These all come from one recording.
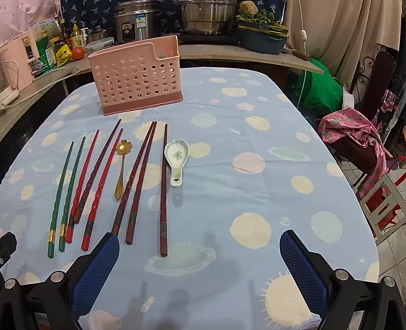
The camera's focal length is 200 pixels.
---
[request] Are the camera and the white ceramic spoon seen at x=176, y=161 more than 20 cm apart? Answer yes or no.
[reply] yes
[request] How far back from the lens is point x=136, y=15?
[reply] It's 72.5 cm away.
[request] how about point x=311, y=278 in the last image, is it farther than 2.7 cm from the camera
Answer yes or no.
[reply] yes
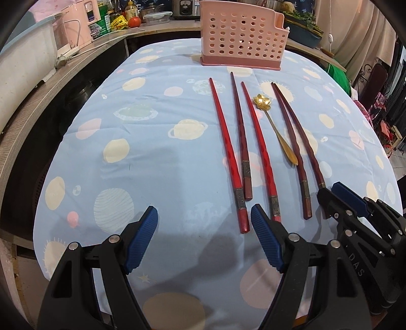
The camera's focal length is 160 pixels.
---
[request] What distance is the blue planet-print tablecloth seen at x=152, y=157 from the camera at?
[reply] Roughly 15.8 cm.
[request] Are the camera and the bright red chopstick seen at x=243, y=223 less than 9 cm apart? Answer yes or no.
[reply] no
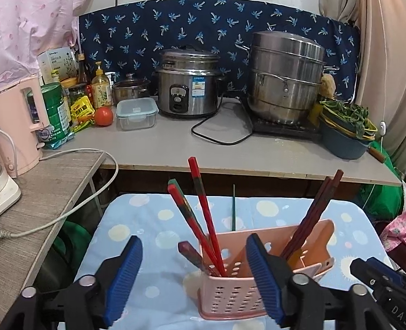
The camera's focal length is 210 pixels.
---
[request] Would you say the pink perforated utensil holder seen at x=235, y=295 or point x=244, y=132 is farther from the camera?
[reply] Point x=244, y=132 is deeper.
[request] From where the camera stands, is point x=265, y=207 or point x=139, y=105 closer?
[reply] The nearer one is point x=265, y=207.
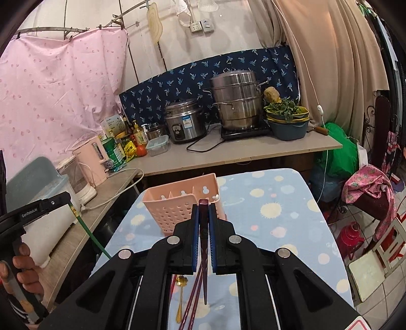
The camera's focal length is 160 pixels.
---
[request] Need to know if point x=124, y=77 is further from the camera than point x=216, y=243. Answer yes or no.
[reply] yes
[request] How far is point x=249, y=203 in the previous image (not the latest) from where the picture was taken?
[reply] 49.7 cm.
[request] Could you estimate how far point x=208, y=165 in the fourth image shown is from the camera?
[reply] Around 69.8 cm.
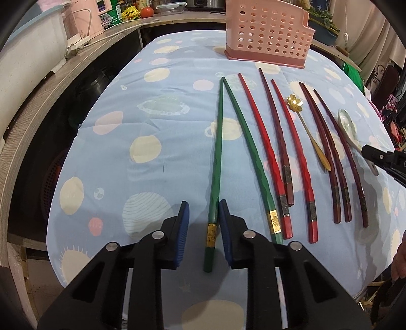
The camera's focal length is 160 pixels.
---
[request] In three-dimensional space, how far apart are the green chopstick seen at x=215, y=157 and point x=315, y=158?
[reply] Somewhere around 11.7 cm.
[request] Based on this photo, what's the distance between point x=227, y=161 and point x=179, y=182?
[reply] It comes to 4.9 cm.
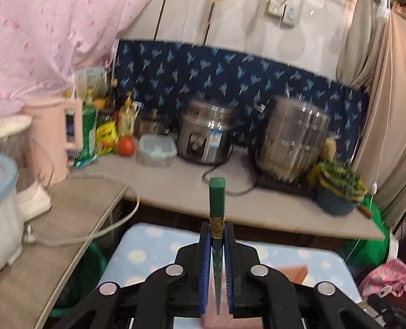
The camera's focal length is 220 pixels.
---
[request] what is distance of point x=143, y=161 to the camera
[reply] Its depth is about 83.8 cm.
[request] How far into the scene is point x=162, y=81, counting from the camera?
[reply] I'd estimate 109.3 cm.
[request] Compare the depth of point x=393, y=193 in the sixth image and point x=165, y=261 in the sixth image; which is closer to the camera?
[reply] Closer: point x=165, y=261 in the sixth image
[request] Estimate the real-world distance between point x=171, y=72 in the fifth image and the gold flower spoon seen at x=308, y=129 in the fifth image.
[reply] Close to 23.0 cm.
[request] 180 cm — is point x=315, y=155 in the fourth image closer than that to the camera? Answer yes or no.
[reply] yes
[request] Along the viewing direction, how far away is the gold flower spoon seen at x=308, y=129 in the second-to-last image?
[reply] I'd estimate 16.7 cm.
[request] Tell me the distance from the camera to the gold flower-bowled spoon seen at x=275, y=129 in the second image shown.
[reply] Close to 18.2 cm.
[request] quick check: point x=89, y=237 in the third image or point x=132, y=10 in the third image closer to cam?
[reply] Point x=89, y=237 in the third image, it seems.
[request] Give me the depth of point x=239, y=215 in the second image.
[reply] Depth: 12.7 cm.
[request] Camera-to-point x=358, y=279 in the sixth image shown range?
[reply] 84.3 cm or so.
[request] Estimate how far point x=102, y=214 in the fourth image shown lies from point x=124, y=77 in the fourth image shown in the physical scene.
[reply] Just about 126.2 cm.
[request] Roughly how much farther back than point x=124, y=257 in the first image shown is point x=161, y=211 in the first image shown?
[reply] Just about 4.1 cm.
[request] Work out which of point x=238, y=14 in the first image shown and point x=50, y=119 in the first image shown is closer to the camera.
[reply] Pretty sure it's point x=50, y=119 in the first image shown.
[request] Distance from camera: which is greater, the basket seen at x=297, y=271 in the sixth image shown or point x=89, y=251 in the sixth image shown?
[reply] Farther: point x=89, y=251 in the sixth image shown
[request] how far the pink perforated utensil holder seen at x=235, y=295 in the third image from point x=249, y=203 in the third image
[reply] Best guess: 29.7 cm.
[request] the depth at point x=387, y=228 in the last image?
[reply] I'd estimate 95.2 cm.
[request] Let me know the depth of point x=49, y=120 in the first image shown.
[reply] Approximately 41.9 cm.
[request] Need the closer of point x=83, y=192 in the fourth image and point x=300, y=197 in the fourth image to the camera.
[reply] Pretty sure it's point x=300, y=197 in the fourth image.
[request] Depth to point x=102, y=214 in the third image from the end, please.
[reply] 50.2 cm or so.
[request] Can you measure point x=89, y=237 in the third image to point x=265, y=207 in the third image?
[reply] The distance is about 52.5 cm.
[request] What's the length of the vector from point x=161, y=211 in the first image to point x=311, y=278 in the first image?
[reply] About 19.2 cm, straight-line.
